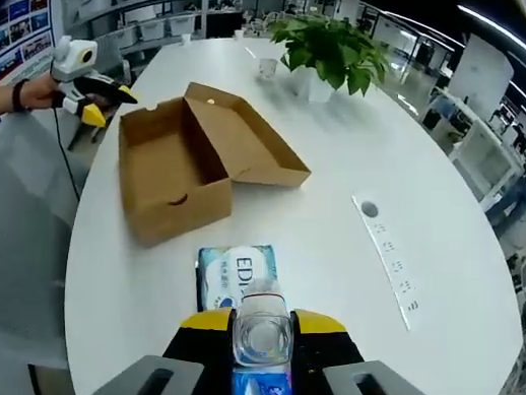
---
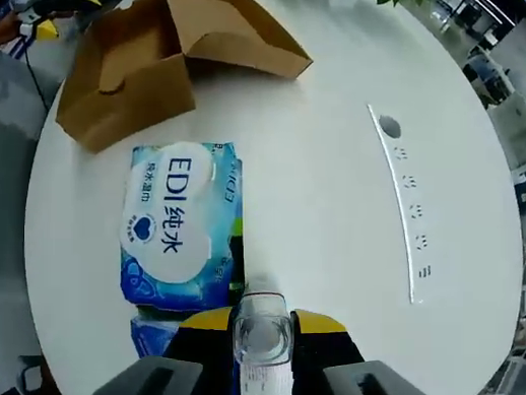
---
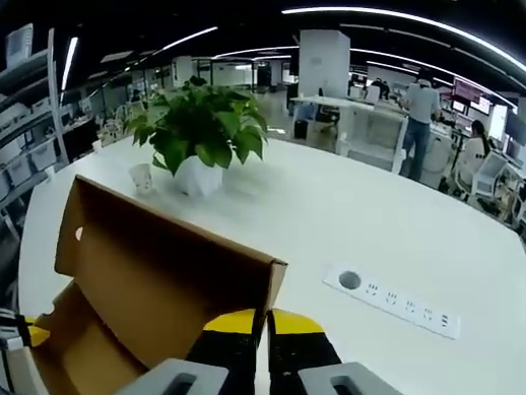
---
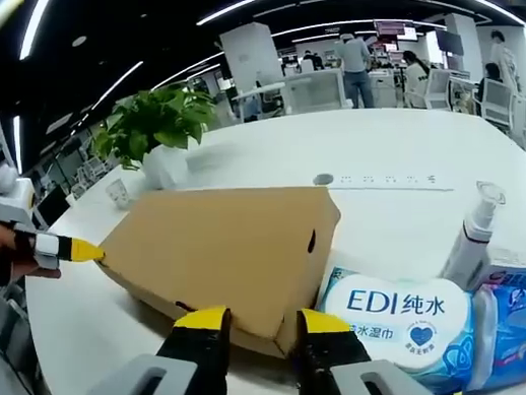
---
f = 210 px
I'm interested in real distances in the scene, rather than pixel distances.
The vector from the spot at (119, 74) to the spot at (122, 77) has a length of 0.177 m.
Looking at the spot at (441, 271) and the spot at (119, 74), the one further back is the spot at (119, 74).
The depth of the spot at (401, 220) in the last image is 0.256 m.
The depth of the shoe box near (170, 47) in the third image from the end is 0.274 m.
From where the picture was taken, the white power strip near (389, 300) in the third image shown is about 0.297 m away.
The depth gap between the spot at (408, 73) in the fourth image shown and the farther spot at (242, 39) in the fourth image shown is 2.359 m.
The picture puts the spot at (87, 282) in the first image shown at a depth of 0.244 m.
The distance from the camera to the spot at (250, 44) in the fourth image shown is 4.298 m.
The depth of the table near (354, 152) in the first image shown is 0.512 m.
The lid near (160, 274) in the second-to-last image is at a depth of 0.155 m.
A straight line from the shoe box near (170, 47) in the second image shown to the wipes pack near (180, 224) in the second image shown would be 0.322 m long.
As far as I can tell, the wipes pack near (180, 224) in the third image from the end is 0.143 m from the camera.
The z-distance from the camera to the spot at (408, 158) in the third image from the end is 0.262 m.
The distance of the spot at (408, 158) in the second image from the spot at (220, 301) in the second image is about 0.307 m.
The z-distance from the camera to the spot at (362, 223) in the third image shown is 0.483 m.
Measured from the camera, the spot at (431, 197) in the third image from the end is 0.250 m away.
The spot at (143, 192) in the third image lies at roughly 0.599 m from the camera.
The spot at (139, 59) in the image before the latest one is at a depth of 4.247 m.
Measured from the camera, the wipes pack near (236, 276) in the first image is 0.232 m away.
